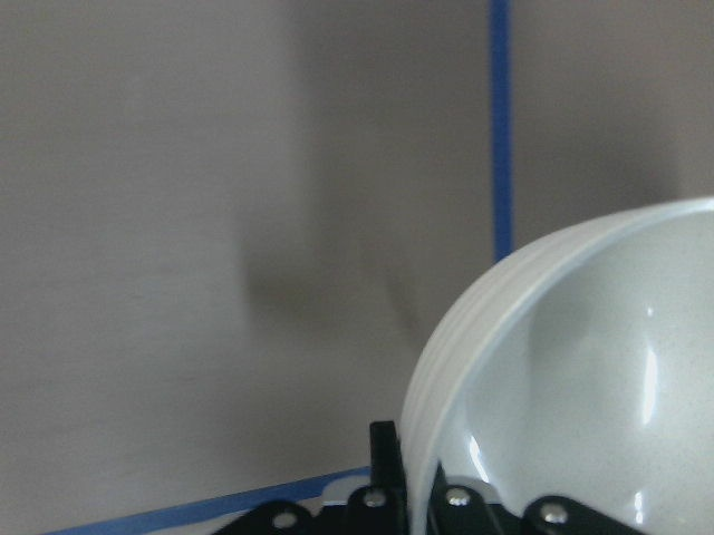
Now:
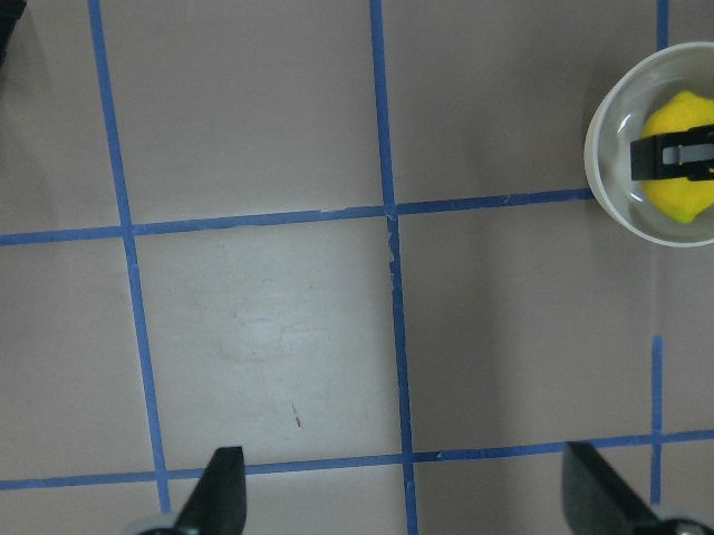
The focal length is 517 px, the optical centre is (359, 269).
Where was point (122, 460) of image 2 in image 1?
out of view
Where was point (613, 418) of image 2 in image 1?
out of view
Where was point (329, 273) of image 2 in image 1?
out of view
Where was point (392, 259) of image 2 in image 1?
out of view
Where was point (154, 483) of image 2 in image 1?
out of view
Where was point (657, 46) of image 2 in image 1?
out of view
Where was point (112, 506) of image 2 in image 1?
out of view
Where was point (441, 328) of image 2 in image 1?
out of view
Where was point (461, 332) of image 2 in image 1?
out of view
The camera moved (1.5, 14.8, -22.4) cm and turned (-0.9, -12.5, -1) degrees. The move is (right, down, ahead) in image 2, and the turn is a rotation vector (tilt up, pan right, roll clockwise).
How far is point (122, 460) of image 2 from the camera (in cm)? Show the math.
In image 1: out of view, so can't triangulate
Depth ≈ 50.4 cm
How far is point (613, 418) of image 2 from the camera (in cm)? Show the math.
In image 1: out of view, so can't triangulate
Depth ≈ 49.6 cm
